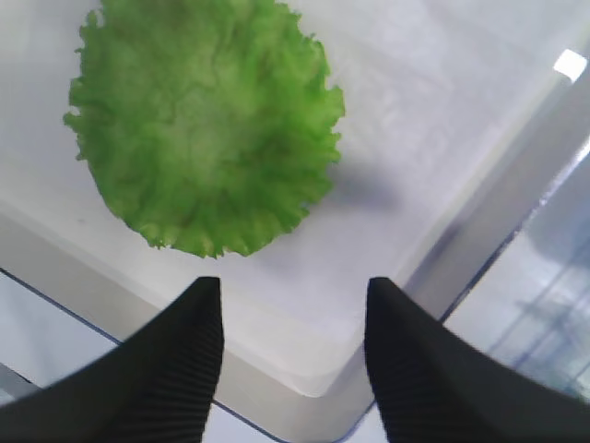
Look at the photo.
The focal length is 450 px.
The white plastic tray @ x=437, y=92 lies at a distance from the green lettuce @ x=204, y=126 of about 9cm.
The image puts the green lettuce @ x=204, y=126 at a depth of 18cm.
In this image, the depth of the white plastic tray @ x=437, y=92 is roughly 17cm.
